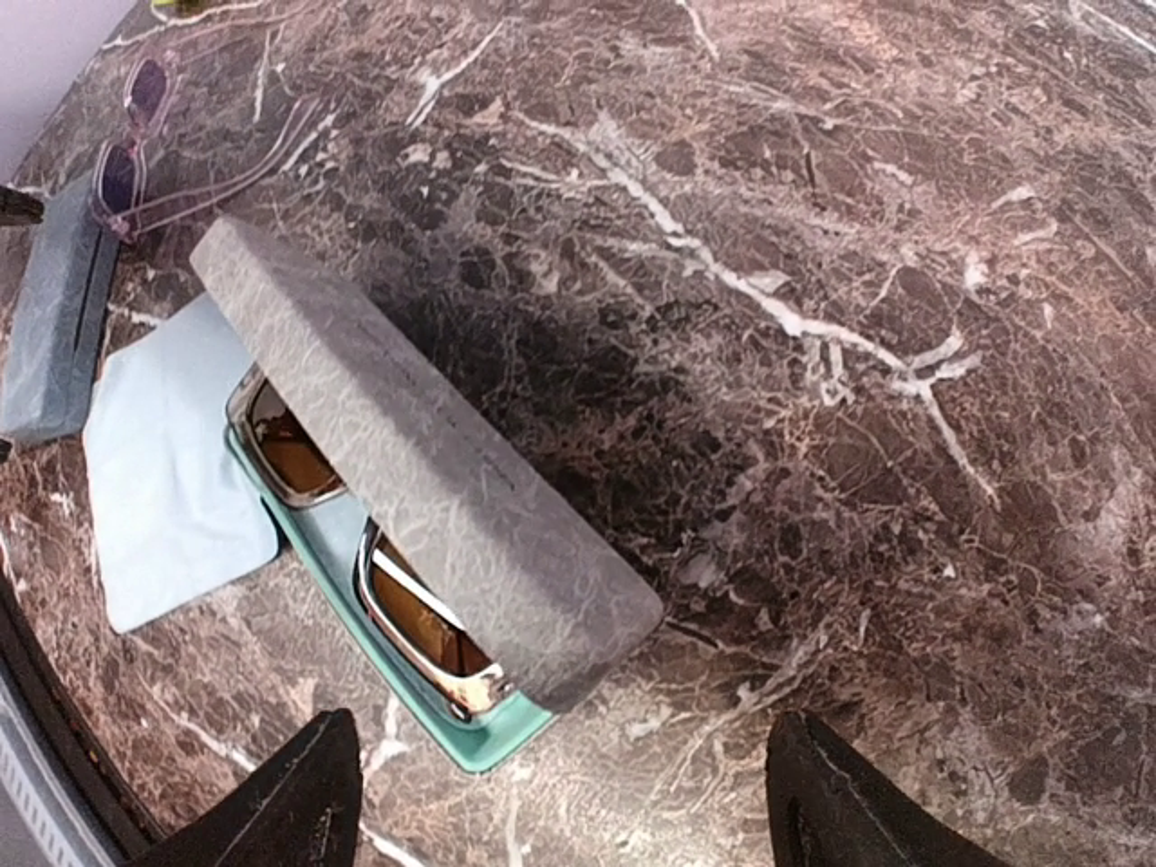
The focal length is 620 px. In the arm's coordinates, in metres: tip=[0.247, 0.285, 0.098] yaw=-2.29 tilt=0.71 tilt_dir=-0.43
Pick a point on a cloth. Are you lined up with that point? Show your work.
Cloth: pixel (183, 524)
Going straight down, the gripper lands at: (635, 670)
Gap right in the image ≈ -0.193 m
Gap up in the image ≈ 0.045 m
Image right, in the arm's axes = (cos(yaw), sin(yaw)) = (cos(-2.29), sin(-2.29)) = (-0.659, -0.752)
Image up, in the arm's axes = (-sin(yaw), cos(yaw)) = (0.752, -0.659)
Move = gap right · image right + gap up · image up = -0.193 · (-0.659, -0.752) + 0.045 · (0.752, -0.659) = (0.161, 0.115) m
Goal = tip + move = (0.247, 0.285) + (0.161, 0.115) = (0.408, 0.400) m
Distance to move = √(0.161² + 0.115²) = 0.198 m
Lined up (within 0.02 m)? 0.198 ≥ 0.02, so no
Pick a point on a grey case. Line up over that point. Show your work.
Grey case: pixel (58, 326)
Going straight down, the gripper lands at: (635, 670)
Gap right in the image ≈ -0.292 m
Gap up in the image ≈ 0.143 m
Image right, in the arm's axes = (cos(yaw), sin(yaw)) = (cos(-2.29), sin(-2.29)) = (-0.659, -0.752)
Image up, in the arm's axes = (-sin(yaw), cos(yaw)) = (0.752, -0.659)
Move = gap right · image right + gap up · image up = -0.292 · (-0.659, -0.752) + 0.143 · (0.752, -0.659) = (0.300, 0.125) m
Goal = tip + move = (0.247, 0.285) + (0.300, 0.125) = (0.547, 0.410) m
Distance to move = √(0.300² + 0.125²) = 0.325 m
Lined up to begin with (within 0.02 m)? 0.325 ≥ 0.02, so no
